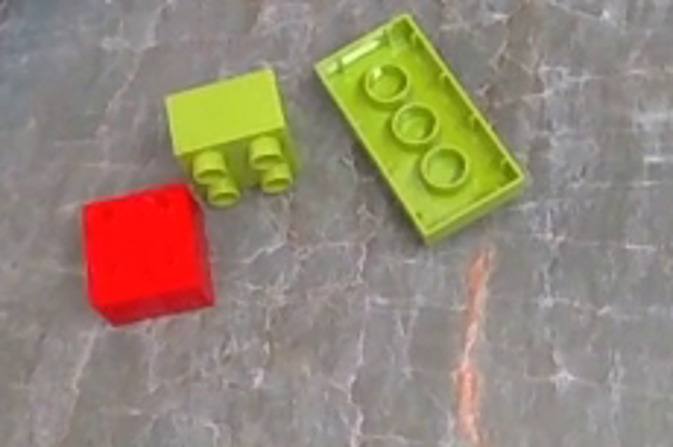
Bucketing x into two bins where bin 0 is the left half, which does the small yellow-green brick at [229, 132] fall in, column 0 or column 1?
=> Column 0.
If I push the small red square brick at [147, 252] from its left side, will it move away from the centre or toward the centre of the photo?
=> Toward the centre.
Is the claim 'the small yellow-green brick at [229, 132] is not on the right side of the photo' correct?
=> Yes.
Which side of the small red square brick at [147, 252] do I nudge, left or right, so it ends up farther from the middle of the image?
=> Right.
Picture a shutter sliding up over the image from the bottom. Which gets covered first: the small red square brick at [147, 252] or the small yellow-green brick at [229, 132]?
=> The small red square brick.
